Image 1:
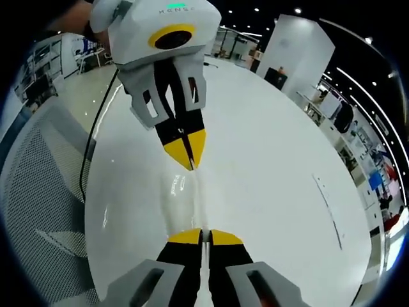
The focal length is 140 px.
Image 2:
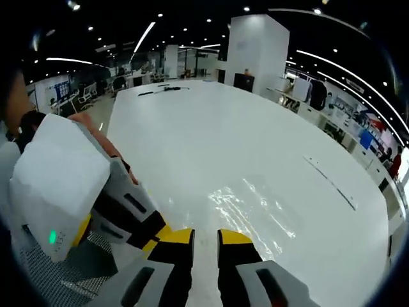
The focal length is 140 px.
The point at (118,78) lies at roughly 3.675 meters from the camera.
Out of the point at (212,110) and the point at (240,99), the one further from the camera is the point at (240,99).
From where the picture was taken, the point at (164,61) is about 4.599 meters away.
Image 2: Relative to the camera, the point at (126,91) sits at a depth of 0.992 meters.
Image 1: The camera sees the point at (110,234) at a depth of 0.140 meters.
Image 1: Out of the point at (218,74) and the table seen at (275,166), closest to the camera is the table seen at (275,166).
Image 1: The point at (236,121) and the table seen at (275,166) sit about 0.172 meters from each other.
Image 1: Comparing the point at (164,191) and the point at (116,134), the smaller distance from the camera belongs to the point at (164,191).
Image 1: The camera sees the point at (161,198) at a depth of 0.198 meters.
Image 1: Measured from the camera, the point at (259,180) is 0.266 meters away.
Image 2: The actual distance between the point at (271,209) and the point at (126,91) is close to 1.382 meters.
